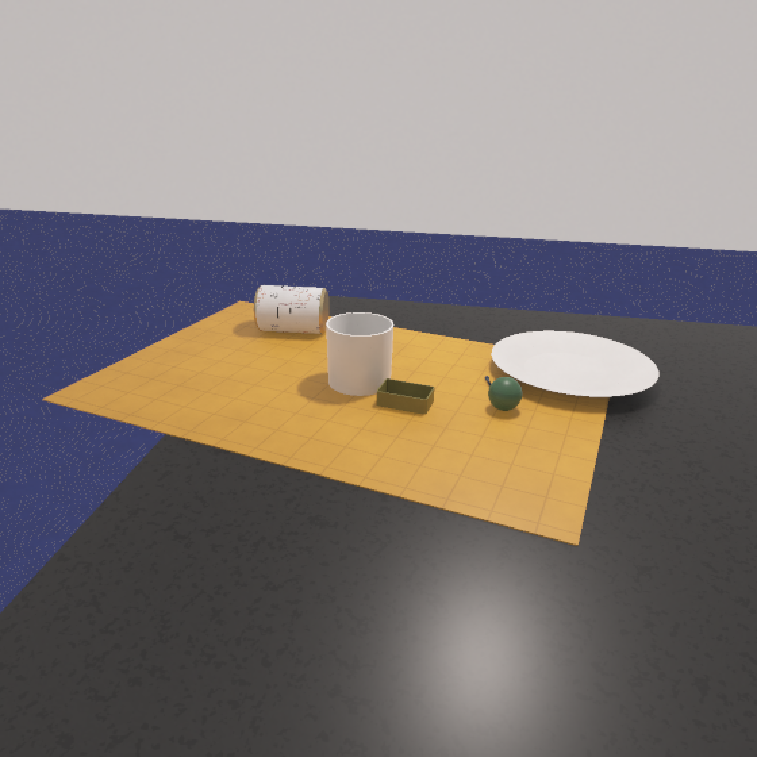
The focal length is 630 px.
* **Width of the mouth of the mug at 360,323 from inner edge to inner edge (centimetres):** 8
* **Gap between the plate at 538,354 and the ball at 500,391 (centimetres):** 3
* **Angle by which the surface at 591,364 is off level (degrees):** 1
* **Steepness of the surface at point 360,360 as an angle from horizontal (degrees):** 89
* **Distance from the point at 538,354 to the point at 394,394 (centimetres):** 28
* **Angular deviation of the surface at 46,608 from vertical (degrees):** 90
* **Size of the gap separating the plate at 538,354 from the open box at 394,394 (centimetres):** 11
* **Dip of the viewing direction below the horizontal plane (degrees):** 26
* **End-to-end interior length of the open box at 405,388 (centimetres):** 6
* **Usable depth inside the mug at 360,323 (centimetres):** 8
